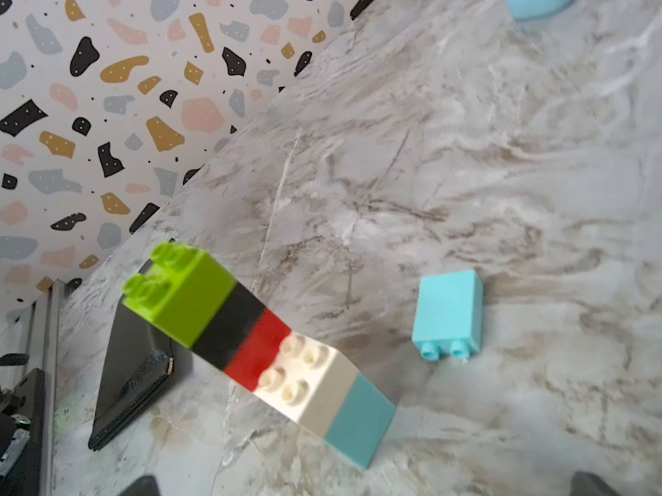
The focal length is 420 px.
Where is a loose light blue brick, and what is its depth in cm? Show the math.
Position in the image: (448, 312)
Edge pixels: (446, 356), (449, 273)
Apparent size = sqrt((449 - 446)**2 + (356 - 273)**2) = 83 px
Real size ~ 4.1 cm
Depth = focal length * real size / apparent size = 420 * 4.1 / 83 = 20.7 cm
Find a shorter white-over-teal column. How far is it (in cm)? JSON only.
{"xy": [317, 386], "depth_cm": 17.1}
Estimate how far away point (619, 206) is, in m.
0.217
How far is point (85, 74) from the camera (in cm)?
55.8
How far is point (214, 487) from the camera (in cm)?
24.1
